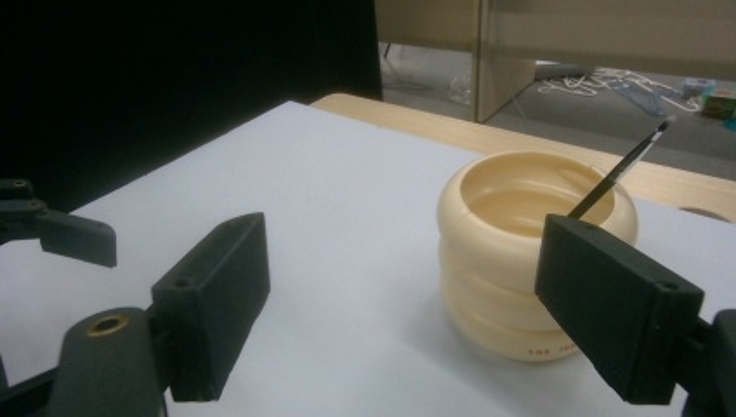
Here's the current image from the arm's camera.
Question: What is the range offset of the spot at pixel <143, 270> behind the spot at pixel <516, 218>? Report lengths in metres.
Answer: Roughly 0.081 m farther from the camera.

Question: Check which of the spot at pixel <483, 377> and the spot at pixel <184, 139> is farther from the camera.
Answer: That would be the spot at pixel <184, 139>.

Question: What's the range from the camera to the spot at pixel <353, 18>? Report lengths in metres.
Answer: Roughly 1.263 m.

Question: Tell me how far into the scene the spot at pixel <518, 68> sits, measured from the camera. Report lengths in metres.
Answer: Maybe 1.805 m.

